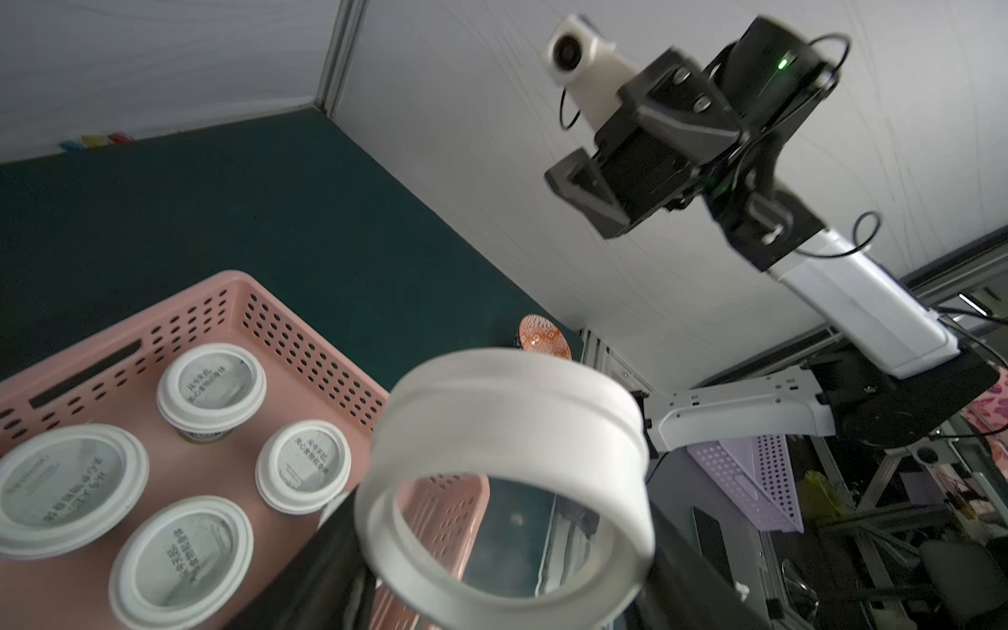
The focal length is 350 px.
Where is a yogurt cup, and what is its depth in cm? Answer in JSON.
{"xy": [211, 388], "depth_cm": 28.6}
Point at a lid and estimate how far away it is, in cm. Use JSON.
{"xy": [85, 493], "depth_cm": 22.4}
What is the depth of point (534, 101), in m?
0.610
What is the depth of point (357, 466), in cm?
38.3
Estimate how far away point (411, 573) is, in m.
0.079
